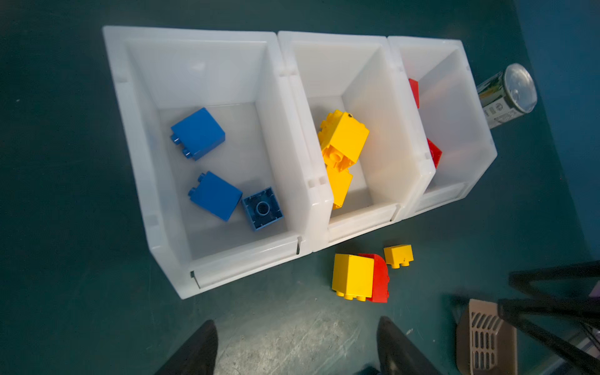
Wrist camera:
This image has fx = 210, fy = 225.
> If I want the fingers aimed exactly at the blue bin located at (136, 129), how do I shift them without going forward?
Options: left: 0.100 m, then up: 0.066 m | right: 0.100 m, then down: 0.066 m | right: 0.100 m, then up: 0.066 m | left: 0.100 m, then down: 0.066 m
left: 0.100 m, then up: 0.066 m
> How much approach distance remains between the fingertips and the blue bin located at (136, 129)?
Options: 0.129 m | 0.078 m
0.078 m
